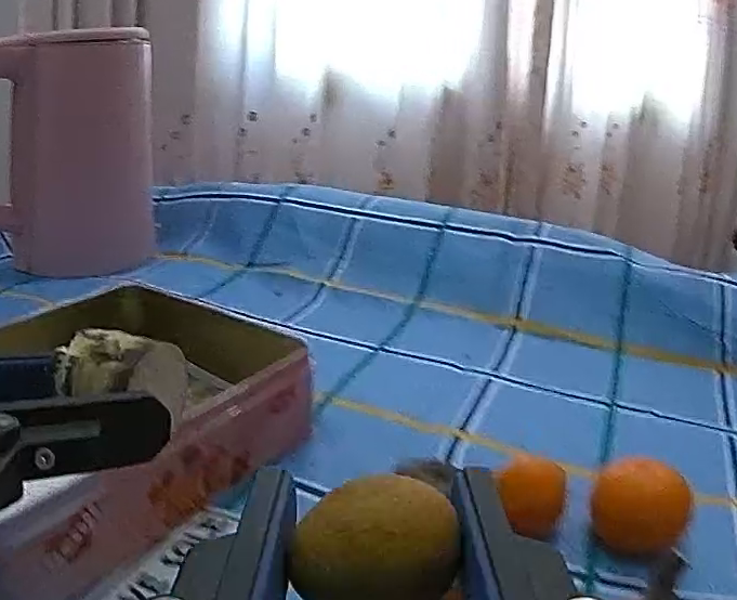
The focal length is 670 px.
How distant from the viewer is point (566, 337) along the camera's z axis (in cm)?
45.8

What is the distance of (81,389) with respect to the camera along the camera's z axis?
0.534 feet

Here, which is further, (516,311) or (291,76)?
(291,76)

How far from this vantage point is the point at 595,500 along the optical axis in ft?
0.869

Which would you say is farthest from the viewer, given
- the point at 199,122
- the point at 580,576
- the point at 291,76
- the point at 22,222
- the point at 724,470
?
the point at 291,76

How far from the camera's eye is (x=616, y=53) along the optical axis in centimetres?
177.4

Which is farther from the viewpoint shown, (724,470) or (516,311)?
(516,311)

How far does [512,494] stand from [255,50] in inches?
43.81

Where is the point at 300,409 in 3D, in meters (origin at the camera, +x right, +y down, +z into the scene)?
(-0.034, 0.054, 0.323)

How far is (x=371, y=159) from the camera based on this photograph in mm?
1430

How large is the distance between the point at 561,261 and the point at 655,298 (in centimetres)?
7.9

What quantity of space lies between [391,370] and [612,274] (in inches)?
7.53

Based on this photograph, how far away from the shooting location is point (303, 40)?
4.125ft

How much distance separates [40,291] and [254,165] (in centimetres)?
81.1

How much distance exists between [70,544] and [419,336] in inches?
11.58

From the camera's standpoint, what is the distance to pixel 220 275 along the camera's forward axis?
0.552 meters

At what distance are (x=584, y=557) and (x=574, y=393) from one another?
0.152 meters

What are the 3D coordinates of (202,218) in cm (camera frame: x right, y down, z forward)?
(-16.0, -7.9, 62.6)

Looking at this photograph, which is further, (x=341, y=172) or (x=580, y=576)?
(x=341, y=172)

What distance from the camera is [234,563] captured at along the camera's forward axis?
8.6 cm

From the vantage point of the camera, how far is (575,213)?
1829 mm

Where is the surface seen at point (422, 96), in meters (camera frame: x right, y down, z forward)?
(0.123, -0.461, 1.459)

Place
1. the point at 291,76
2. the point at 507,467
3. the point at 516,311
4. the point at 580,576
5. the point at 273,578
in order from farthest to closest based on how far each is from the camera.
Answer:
1. the point at 291,76
2. the point at 516,311
3. the point at 507,467
4. the point at 580,576
5. the point at 273,578
